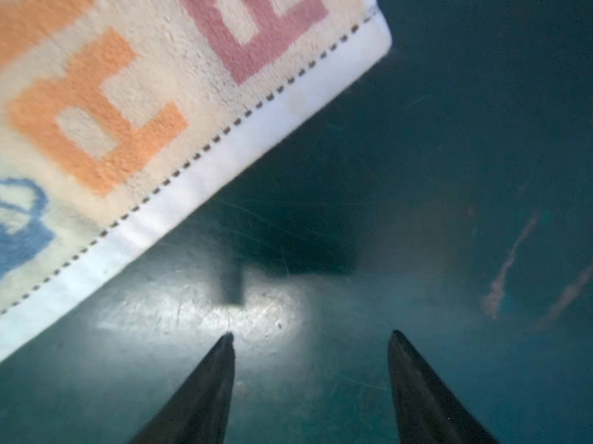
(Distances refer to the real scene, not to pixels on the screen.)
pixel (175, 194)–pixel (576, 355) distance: 24 centimetres
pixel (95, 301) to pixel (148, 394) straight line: 5 centimetres
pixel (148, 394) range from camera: 12 centimetres
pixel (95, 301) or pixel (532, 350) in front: pixel (95, 301)
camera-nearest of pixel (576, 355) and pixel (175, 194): pixel (175, 194)
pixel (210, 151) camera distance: 9 centimetres
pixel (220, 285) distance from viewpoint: 11 centimetres
